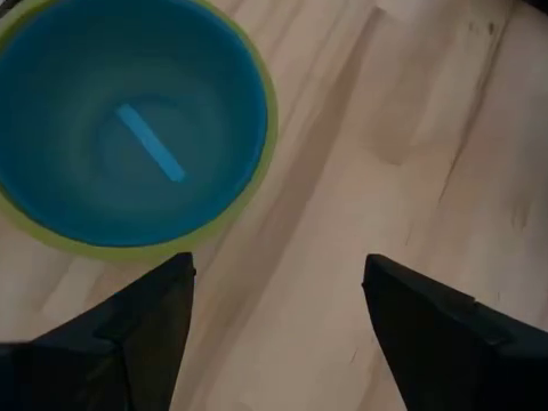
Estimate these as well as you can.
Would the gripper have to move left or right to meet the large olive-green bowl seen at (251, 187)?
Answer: left
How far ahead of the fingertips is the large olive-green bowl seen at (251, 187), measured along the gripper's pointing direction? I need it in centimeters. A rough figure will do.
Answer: 13
